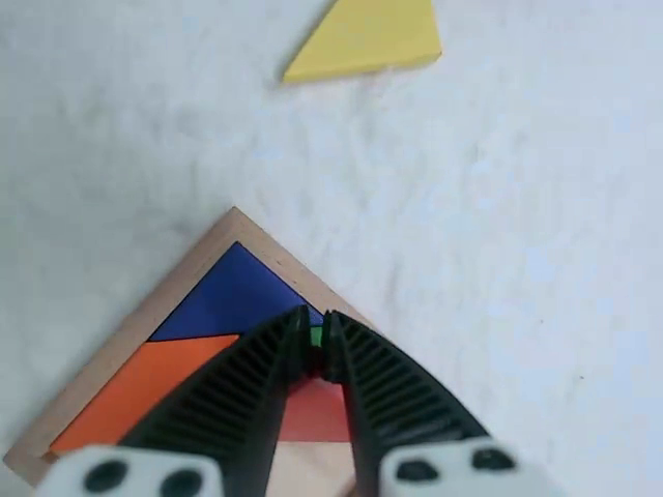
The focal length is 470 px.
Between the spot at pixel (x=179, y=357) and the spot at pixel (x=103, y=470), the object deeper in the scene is the spot at pixel (x=179, y=357).
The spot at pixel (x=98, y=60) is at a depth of nineteen centimetres.
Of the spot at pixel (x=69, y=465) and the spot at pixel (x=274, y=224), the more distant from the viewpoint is the spot at pixel (x=274, y=224).
